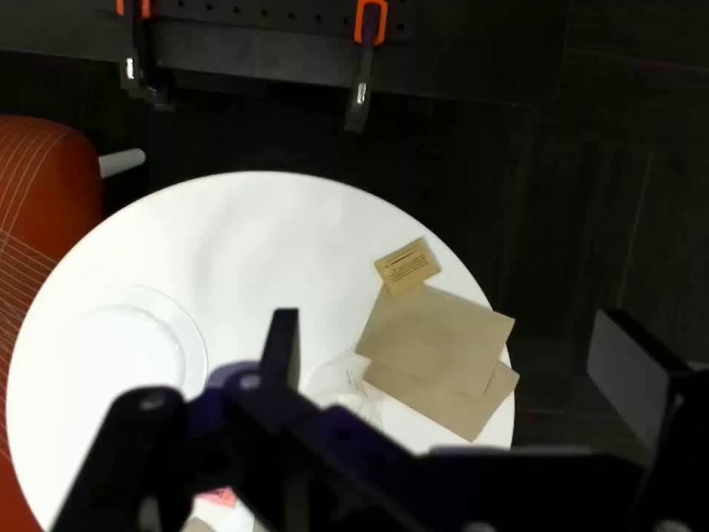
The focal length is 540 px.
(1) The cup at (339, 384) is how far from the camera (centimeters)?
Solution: About 64.9 cm.
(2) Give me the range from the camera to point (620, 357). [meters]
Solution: About 0.145 m.
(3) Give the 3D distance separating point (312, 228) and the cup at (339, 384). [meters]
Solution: About 0.190 m.
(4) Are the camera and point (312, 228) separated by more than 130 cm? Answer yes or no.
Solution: No.
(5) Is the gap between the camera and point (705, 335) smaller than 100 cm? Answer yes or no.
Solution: No.
